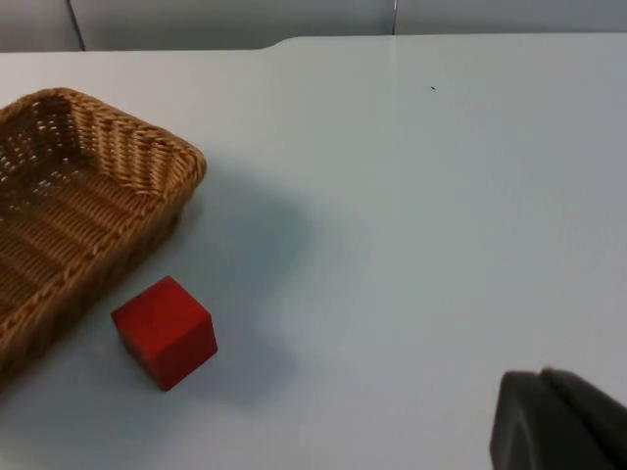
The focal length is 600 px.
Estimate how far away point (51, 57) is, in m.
0.730
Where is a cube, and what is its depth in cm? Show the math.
Pixel: (165, 332)
Endpoints: (139, 294), (197, 368)
Size in pixels = √((197 − 139)² + (368 − 294)²) = 94 px
Physical size ≈ 6.9 cm
Depth = focal length × physical size ÷ size in pixels = 600 × 6.9 ÷ 94 = 44.0 cm
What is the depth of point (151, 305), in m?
0.428
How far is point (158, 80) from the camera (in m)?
0.698
